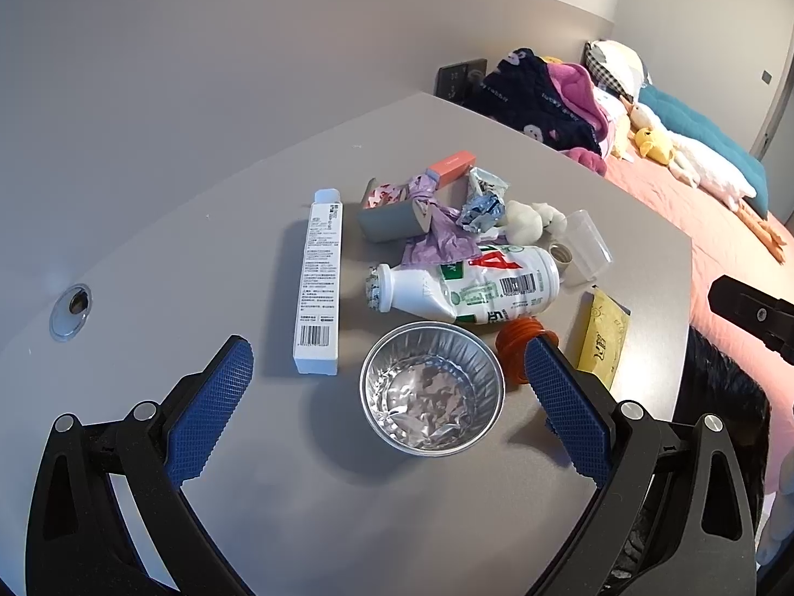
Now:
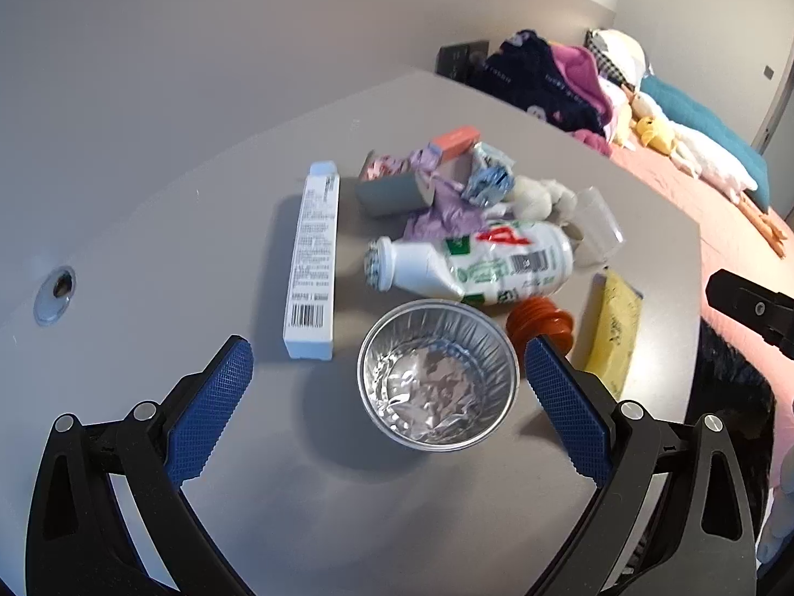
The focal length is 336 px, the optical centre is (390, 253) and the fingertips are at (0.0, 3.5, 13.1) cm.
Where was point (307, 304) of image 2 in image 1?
[314, 325]
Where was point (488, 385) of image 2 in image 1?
[478, 398]
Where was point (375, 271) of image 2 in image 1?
[376, 295]
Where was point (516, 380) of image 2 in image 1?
[502, 394]
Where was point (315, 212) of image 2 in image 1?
[320, 239]
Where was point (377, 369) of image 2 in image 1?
[378, 383]
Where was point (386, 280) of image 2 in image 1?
[385, 303]
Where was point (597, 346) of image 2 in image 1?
[582, 361]
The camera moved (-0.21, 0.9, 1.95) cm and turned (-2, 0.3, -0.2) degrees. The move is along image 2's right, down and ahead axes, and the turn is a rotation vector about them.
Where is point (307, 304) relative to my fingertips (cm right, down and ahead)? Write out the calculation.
Same point in image 1: (314, 325)
Lens distortion: small
With the camera's turn undone = (314, 325) rotated by (2, -0.3, 0.2) degrees = (312, 313)
Disparity in y = 313 − 304 = 9 px, too small to triangulate
Depth ≈ 18.3 cm
Right of the camera ≈ -4.7 cm
Down from the camera ≈ 2.9 cm
From the fingertips = (right, down, depth) − fingertips = (-4.7, 2.9, 18.3) − (0.0, 3.5, 13.1) = (-4.7, -0.6, 5.2) cm
Between the fingers? no
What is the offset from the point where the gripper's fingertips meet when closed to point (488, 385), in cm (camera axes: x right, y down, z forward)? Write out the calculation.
Same point in image 1: (478, 398)
Lens distortion: noticeable, but triangulation still works here
With the camera's turn undone = (478, 398) rotated by (2, -0.3, 0.2) degrees = (474, 384)
Disparity in x = 474 − 488 = -14 px
Pixels from centre = 474 − 390 = 84 px
Depth = (focal length × move right − pixels from centre × move ahead) / disparity = (336 × (-0.21) − 84 × 1.95) / (-14) = (-70.56 − 163.8) / (-14) = -234.36 / (-14) = 16.7 cm
Right of the camera ≈ 5.3 cm
Down from the camera ≈ 7.2 cm
From the fingertips = (right, down, depth) − fingertips = (5.3, 7.2, 16.7) − (0.0, 3.5, 13.1) = (5.3, 3.7, 3.6) cm
Between the fingers? no
